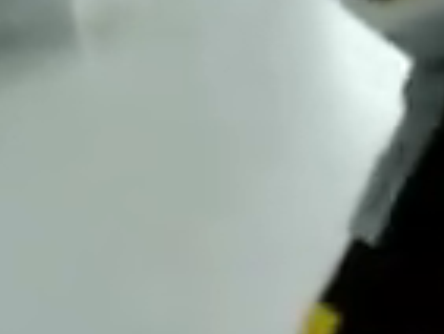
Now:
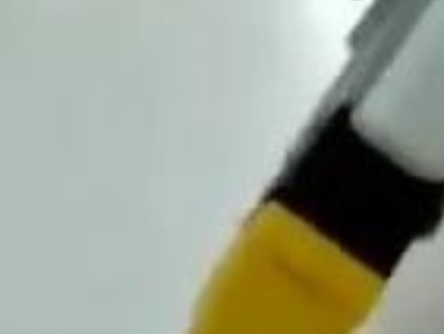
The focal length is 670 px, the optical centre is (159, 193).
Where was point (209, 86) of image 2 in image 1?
[261, 160]
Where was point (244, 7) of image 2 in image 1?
[288, 83]
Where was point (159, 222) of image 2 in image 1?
[220, 293]
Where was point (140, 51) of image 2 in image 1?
[188, 127]
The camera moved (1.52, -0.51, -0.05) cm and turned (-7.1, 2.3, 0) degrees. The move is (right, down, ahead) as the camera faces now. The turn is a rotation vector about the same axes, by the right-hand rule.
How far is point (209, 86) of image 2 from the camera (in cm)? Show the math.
Match in image 1: (261, 160)
Lens distortion: small
Without the rotation = (261, 160) rotated by (7.1, -2.3, 0) degrees = (235, 76)
Shift in x = 235 − 209 = 26 px
Pixels from centre = 235 − 159 = 76 px
Depth = (focal length × move right − pixels from centre × move ahead) ÷ shift = (670 × 1.52 − 76 × (-0.05)) ÷ 26 = (1018.4 − (-3.8)) ÷ 26 = 1022.2 ÷ 26 = 39.3 cm
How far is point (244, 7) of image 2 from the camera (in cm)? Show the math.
Match in image 1: (288, 83)
Lens distortion: too large to triangulate
Depth ≈ 50.0 cm
